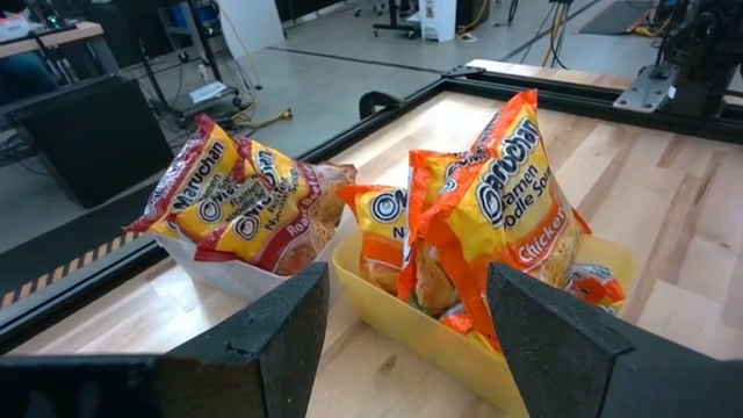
Input: If the camera moved only as far as the orange packets near (x=488, y=221) is away, would it still fall short of the red packets near (x=238, y=197)?
Output: Yes
Input: If the red packets near (x=238, y=197) swapped spots with whatever lies at the centre of the frame, would the red packets near (x=238, y=197) head left or right?
Output: Right
Input: As a shutter curtain closes across the frame starting from the left, which is hidden last, the red packets near (x=238, y=197) or the orange packets near (x=488, y=221)?
Output: The orange packets
Input: Someone says the red packets near (x=238, y=197) is farther from the camera than the orange packets near (x=488, y=221). Are they right?
Output: Yes
Input: Suppose a toy car drives from the orange packets near (x=488, y=221) straight to the photo's right side. Does it have to cross the middle of the photo?
Output: No
